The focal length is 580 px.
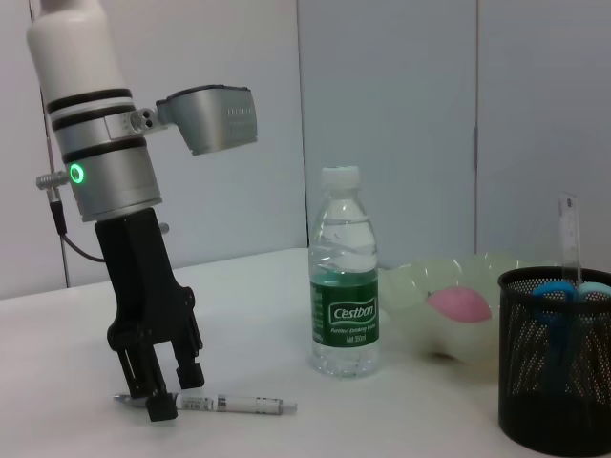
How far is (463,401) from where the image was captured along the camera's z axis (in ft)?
1.47

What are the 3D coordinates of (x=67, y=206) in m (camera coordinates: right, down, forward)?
(-0.346, -0.034, 0.826)

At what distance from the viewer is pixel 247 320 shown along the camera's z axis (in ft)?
2.16

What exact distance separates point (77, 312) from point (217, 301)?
0.551 feet

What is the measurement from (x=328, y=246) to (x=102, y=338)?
0.29 m

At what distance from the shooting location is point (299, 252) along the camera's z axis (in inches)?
39.35

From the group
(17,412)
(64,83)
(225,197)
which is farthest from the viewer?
(225,197)

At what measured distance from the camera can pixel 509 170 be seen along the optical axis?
64.1 centimetres

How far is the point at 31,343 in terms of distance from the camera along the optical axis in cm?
61.2

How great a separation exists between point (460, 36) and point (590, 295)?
0.42 metres

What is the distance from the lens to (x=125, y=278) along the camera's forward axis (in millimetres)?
410

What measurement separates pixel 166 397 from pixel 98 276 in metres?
0.50

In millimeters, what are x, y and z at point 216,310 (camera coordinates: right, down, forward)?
(-116, 97, 701)

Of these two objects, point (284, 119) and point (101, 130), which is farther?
point (284, 119)

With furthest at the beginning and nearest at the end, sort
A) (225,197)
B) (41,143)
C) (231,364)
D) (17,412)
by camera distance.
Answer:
(225,197) → (41,143) → (231,364) → (17,412)

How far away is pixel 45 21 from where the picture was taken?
37.1 centimetres

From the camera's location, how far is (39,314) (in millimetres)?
715

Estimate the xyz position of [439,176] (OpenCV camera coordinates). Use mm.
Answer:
(163, -68, 736)

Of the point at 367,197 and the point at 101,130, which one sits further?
the point at 367,197

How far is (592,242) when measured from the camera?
1.869 ft

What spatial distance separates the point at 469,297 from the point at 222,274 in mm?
447

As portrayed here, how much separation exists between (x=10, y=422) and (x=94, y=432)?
0.07 m

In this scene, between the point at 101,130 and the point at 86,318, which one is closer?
the point at 101,130
